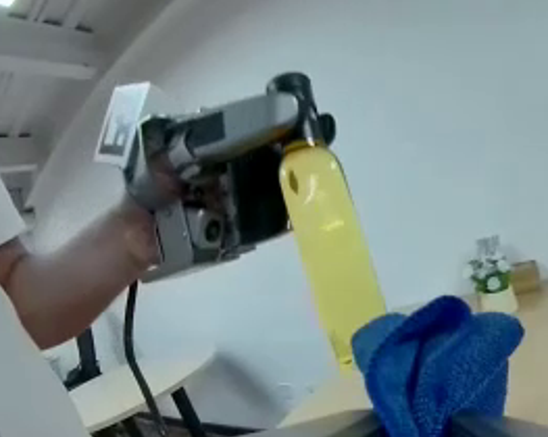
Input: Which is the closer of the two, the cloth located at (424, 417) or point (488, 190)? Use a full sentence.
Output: Of the cloth located at (424, 417) and point (488, 190), the one in front from the camera's view is the cloth located at (424, 417).
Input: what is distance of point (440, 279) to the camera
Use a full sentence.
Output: From where the picture was taken, point (440, 279) is about 1018 mm away.
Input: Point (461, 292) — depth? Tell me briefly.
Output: Point (461, 292) is at a depth of 971 mm.
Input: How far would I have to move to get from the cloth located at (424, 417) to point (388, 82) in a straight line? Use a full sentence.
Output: The Euclidean distance from the cloth located at (424, 417) to point (388, 82) measures 1217 mm.
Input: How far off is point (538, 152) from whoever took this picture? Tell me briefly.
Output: The photo places point (538, 152) at a depth of 772 mm.
